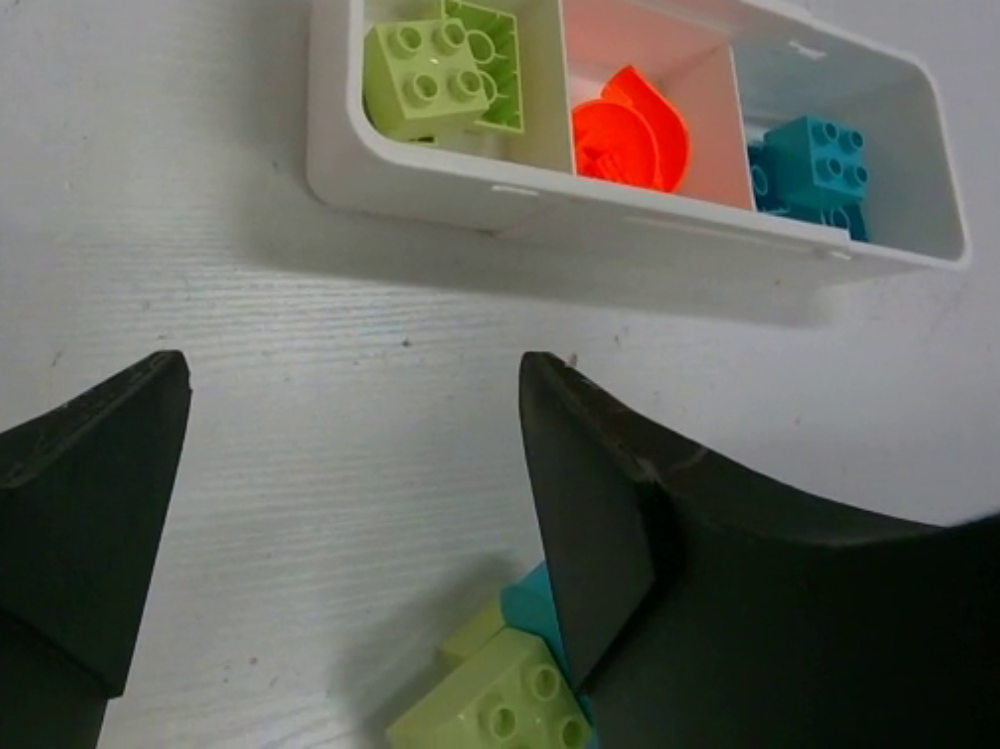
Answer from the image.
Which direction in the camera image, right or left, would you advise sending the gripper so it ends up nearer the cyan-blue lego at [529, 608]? Right.
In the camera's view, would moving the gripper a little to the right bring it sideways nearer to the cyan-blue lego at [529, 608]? Yes.
